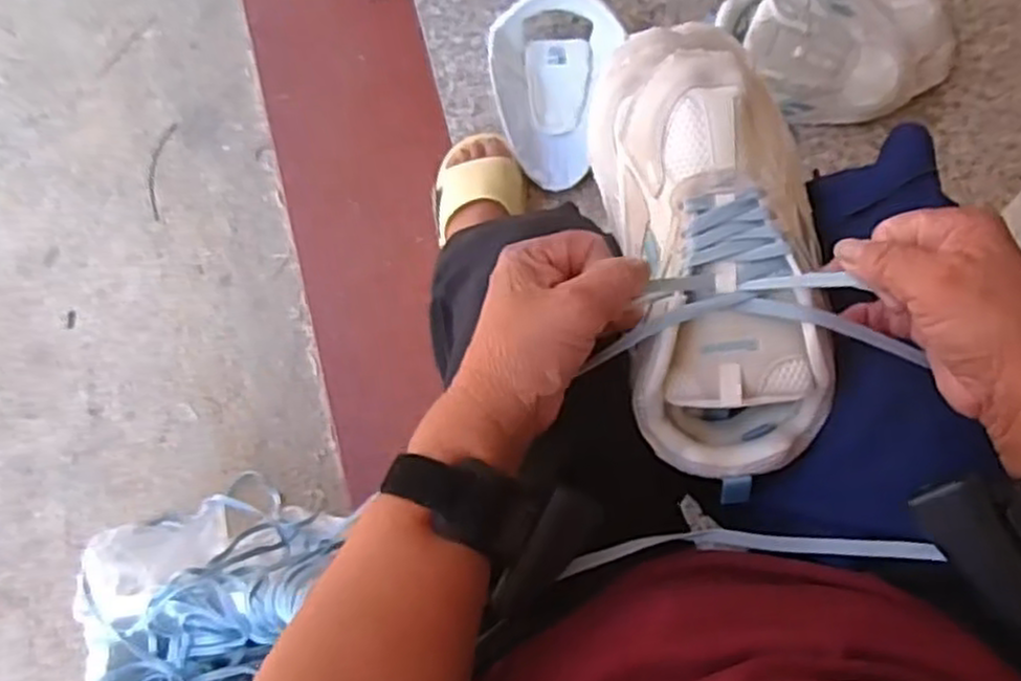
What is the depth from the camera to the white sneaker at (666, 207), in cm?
43.5
